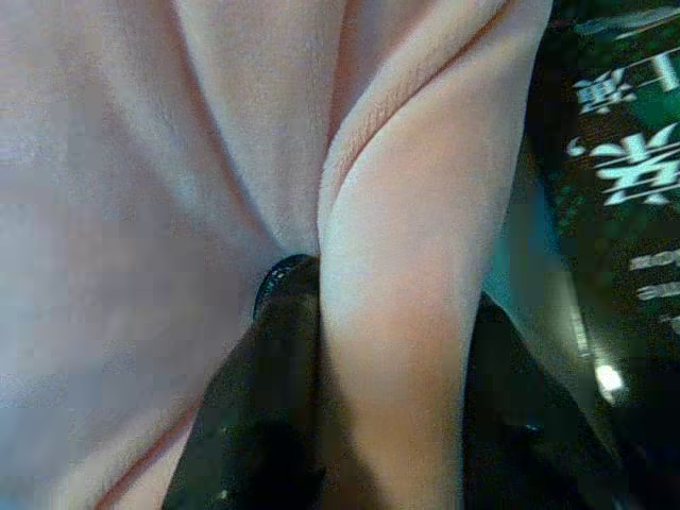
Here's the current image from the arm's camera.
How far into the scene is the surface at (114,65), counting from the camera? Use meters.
about 0.073 m

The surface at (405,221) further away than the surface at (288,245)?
no

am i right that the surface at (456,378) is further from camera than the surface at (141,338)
no

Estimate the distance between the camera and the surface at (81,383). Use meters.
about 0.086 m

